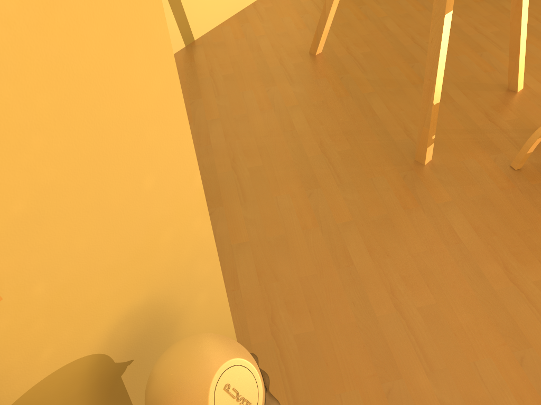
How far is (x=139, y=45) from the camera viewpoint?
684 millimetres

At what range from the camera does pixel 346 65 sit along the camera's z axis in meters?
2.52

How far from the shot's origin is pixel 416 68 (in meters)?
2.46

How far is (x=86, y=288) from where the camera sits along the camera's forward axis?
2.53 feet

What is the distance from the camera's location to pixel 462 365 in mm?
1304

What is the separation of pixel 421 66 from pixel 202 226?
1.90 meters

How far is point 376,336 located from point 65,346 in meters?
0.91

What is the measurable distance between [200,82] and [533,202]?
5.49 ft

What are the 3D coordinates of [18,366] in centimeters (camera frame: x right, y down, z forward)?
(-38, 25, 71)

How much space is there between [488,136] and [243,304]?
1.31 m

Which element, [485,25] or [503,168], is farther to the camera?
[485,25]

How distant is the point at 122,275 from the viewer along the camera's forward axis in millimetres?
837

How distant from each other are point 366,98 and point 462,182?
0.68 metres

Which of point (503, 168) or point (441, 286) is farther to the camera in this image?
point (503, 168)

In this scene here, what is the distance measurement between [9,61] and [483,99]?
7.06ft

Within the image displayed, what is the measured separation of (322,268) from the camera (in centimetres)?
157

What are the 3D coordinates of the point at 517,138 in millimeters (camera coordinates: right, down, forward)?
(1051, -273, 1994)

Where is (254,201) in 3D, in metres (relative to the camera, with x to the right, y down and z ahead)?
(-0.06, 0.00, 1.82)

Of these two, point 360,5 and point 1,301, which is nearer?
point 1,301

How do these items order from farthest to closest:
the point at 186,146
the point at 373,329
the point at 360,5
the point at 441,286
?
the point at 360,5 → the point at 441,286 → the point at 373,329 → the point at 186,146

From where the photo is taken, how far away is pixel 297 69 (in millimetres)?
2518

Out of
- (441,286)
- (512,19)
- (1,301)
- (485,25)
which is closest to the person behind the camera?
(1,301)

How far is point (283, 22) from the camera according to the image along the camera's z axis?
2.94 m
